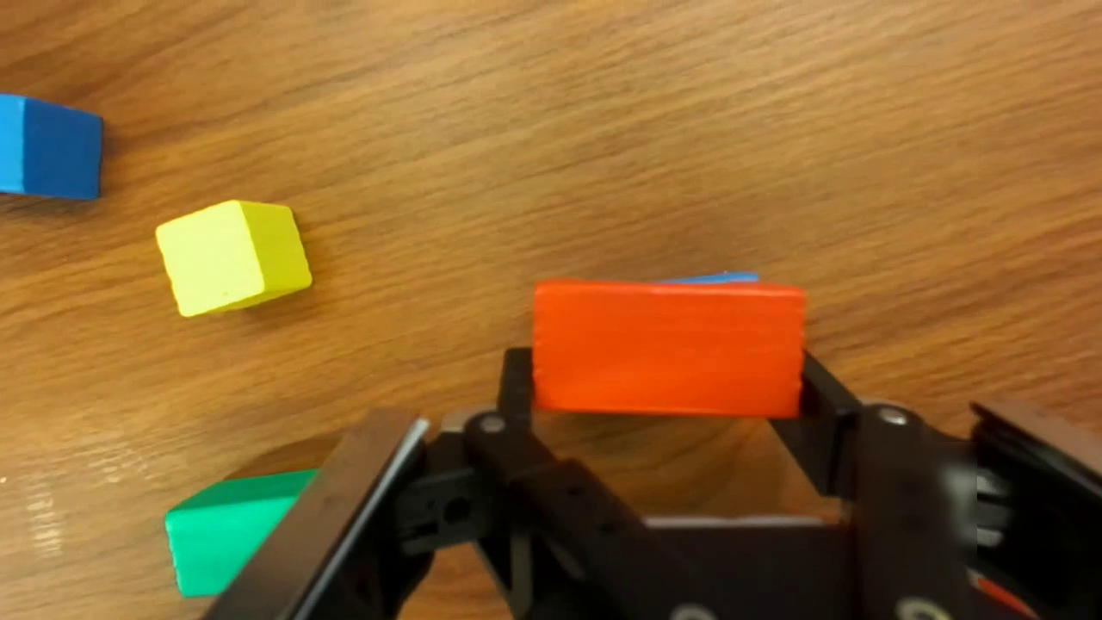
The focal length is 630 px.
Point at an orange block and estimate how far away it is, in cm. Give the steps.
Position in the image: (669, 349)
Opposite edges: (532, 343), (803, 351)
Span in pixels = sqrt((803 - 532)**2 + (351 - 343)**2) = 271 px
Real span ~ 6.3 cm
Depth = focal length * real span / span in pixels = 630 * 6.3 / 271 = 14.6 cm
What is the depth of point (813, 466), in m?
0.141
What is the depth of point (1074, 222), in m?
0.179
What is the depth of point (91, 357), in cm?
22.7
